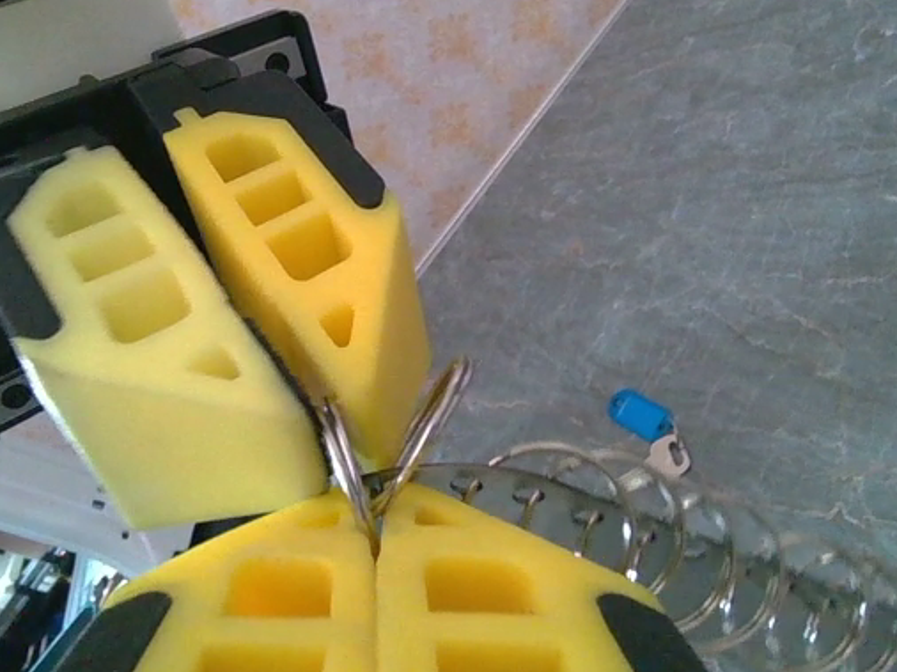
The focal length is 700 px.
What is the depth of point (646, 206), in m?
0.505
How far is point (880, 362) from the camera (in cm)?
32.5
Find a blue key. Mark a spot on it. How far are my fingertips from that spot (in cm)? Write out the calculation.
Where the fingertips would meet: at (385, 515), depth ~ 9.3 cm
Blue key: at (633, 412), depth ~ 41.5 cm
Ahead = object depth - fingertip depth = 41.5 - 9.3 = 32.2 cm
Right of the fingertips ~ 15.0 cm
Down from the fingertips ~ 5.9 cm
Distance = sqrt(ahead**2 + right**2 + down**2) = sqrt(32.2**2 + 15.0**2 + 5.9**2) = 36.0 cm
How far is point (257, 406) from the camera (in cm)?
7.9
